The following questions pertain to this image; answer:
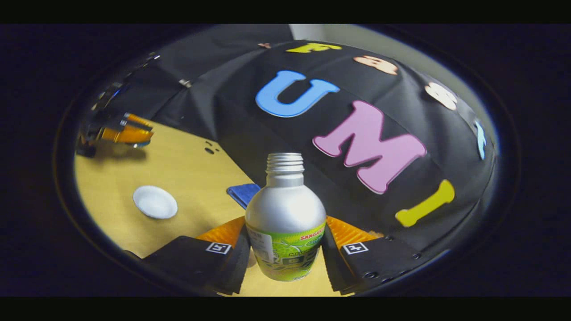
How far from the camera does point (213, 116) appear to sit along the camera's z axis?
58.3 centimetres

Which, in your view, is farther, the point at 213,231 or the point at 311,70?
the point at 311,70

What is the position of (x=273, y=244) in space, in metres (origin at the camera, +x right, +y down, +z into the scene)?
(-0.009, 0.063, 0.084)

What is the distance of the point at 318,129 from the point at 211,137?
0.507 m

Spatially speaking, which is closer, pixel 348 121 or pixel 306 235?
pixel 306 235

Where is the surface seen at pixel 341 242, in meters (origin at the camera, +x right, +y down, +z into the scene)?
(0.039, 0.063, 0.081)

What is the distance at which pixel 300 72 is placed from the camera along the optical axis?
479 millimetres

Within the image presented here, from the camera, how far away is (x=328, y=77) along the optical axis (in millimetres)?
465

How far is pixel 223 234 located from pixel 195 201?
10.66 inches

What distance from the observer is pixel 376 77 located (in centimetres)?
40.4

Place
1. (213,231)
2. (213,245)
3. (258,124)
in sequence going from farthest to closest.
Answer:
(258,124)
(213,231)
(213,245)

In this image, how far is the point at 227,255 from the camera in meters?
0.061

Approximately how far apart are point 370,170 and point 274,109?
1.502 feet

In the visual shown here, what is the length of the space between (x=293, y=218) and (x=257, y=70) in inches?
28.20

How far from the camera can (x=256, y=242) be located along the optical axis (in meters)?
0.092

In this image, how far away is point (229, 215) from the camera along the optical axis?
34.3cm

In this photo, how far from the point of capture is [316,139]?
0.509m
